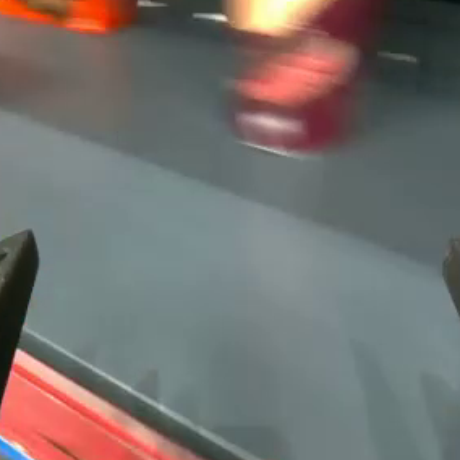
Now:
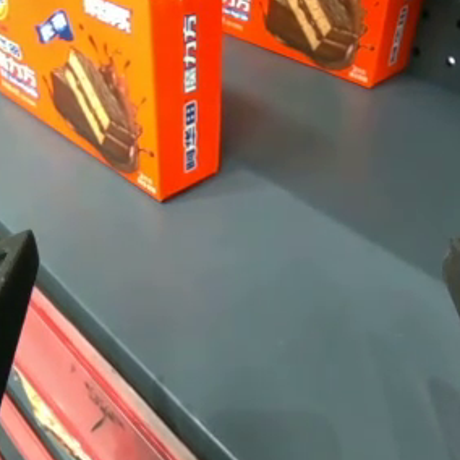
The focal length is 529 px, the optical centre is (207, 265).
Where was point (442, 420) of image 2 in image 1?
[120, 239]
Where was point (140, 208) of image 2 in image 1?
out of view
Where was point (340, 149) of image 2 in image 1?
[68, 80]
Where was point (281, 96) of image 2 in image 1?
[23, 48]
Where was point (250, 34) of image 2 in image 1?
[4, 6]
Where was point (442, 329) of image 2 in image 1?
[129, 185]
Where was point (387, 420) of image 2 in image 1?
[79, 246]
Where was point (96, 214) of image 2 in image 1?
out of view
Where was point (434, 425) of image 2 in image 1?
[114, 243]
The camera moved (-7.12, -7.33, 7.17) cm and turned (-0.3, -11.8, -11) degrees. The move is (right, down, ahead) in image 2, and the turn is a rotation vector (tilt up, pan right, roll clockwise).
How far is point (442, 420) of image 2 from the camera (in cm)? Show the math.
Same point in image 1: (120, 239)
Lens distortion: small
Without the rotation = (120, 239) rotated by (0.3, 11.8, 11) degrees = (236, 231)
Shift in x = 236 - 442 = -206 px
Pixels from centre = 236 - 207 = 29 px
Depth = (focal length * move right - pixels from centre * move ahead) / shift = (529 * (-7.12) - 29 * 7.17) / (-206) = (-3766.48 - 207.93) / (-206) = -3974.41 / (-206) = 19.3 cm
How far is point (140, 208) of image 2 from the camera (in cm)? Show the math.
Same point in image 1: out of view, so can't triangulate
Depth by eye ≈ 27.3 cm
